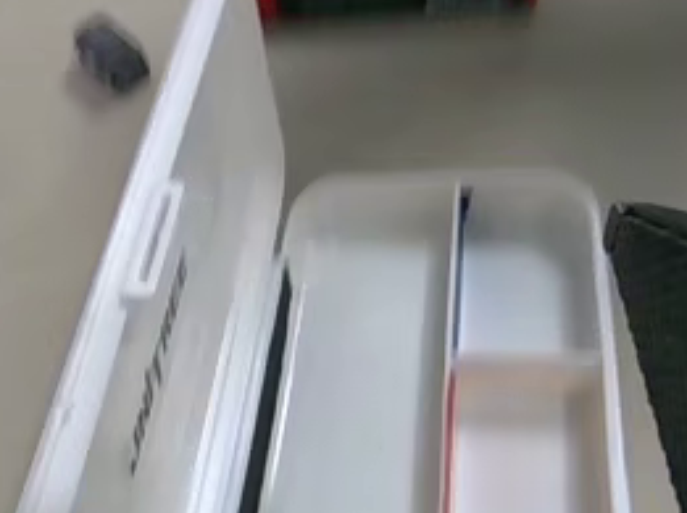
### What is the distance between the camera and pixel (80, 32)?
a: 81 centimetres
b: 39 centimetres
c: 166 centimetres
b: 39 centimetres

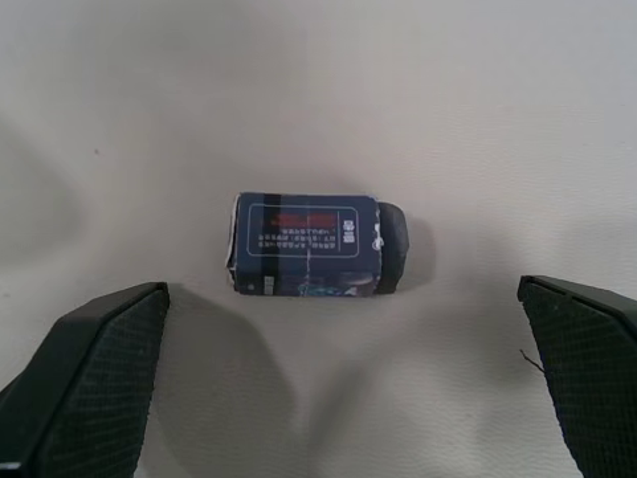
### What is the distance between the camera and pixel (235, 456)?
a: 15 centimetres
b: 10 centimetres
b: 10 centimetres

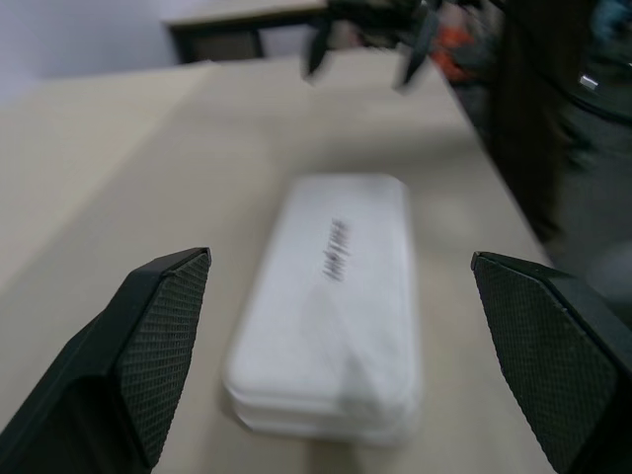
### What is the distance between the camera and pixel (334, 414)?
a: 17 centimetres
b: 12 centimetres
a: 17 centimetres

